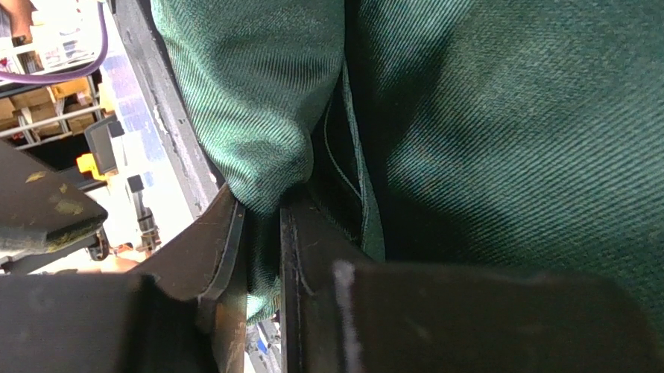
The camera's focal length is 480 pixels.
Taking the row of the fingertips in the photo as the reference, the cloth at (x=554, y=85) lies above it.
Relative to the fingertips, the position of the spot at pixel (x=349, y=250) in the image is lower.
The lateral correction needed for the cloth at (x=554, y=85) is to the right.
